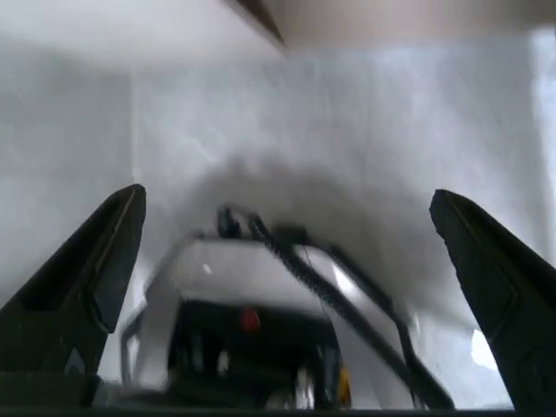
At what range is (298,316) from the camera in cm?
56.7

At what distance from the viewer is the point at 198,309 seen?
634 millimetres

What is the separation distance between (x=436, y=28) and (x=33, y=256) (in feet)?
2.698

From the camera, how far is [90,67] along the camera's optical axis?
0.744 meters

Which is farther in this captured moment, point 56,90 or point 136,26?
point 56,90

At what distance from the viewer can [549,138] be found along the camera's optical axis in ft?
2.129

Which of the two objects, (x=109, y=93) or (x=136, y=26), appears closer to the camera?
(x=136, y=26)

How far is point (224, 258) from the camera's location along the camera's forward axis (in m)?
0.600

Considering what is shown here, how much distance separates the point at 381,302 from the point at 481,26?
1.424ft

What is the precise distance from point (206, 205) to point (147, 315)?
29.9 cm

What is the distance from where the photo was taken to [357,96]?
0.749 metres

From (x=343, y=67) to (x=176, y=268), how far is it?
0.497m

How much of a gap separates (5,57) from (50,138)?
6.16 inches

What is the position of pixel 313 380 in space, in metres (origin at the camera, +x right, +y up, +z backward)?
(0.052, -0.260, -0.576)

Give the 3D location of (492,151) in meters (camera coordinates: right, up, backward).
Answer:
(0.376, 0.101, -0.678)

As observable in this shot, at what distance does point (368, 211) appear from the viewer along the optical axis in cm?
76.2

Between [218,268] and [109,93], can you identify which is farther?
[109,93]

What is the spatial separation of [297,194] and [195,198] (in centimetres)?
25.3

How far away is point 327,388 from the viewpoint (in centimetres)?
57.0

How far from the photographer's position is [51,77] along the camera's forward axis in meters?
0.710

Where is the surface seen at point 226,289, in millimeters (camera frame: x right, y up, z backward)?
(-84, -129, -607)
